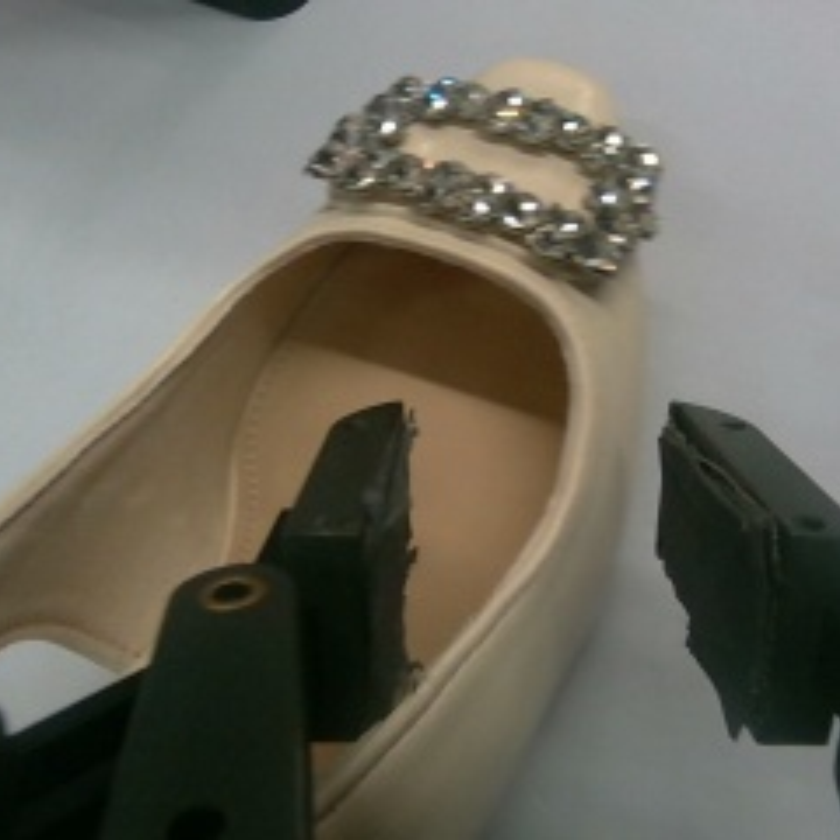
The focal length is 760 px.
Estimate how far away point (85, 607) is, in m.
0.117
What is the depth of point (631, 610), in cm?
13.7
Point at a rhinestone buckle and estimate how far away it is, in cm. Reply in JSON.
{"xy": [589, 236], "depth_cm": 12.1}
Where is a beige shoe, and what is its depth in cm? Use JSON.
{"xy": [407, 306], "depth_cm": 14.8}
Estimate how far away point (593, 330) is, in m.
0.116
